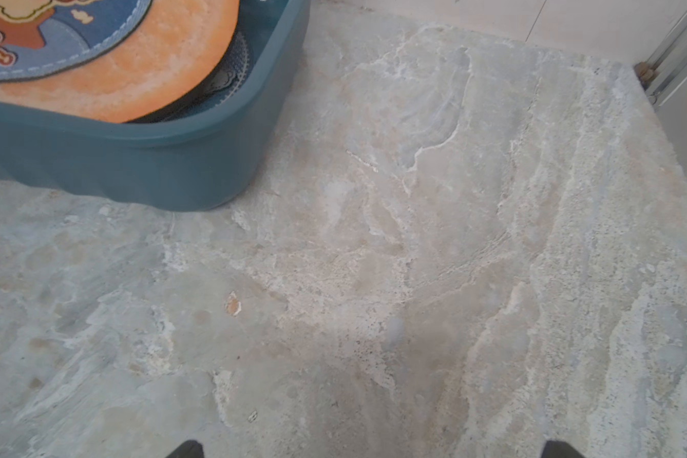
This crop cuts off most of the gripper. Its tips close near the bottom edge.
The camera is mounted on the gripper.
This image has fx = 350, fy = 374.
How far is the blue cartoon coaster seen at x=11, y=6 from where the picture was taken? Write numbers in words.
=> Eight inches.
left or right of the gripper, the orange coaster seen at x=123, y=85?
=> Left.
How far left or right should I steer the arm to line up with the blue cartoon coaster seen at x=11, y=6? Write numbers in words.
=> Left nine inches.
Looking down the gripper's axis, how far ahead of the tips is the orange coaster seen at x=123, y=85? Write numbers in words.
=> Six inches.
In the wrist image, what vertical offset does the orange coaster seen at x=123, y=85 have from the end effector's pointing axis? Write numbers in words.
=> Up three inches.
